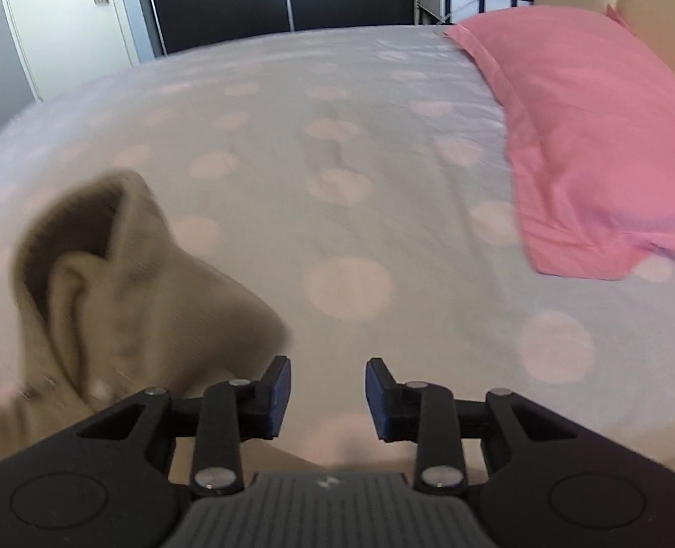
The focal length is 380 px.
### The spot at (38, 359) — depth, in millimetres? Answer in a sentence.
The range from the camera to the spot at (38, 359) is 231 millimetres.

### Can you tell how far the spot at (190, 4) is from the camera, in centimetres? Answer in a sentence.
The range from the camera to the spot at (190, 4) is 153.8 centimetres.

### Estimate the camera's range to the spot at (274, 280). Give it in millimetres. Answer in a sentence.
Looking through the camera, the spot at (274, 280) is about 328 millimetres away.

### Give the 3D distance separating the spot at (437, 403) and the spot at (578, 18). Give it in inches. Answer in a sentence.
A straight line from the spot at (437, 403) to the spot at (578, 18) would be 30.8 inches long.

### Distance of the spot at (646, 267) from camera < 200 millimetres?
no

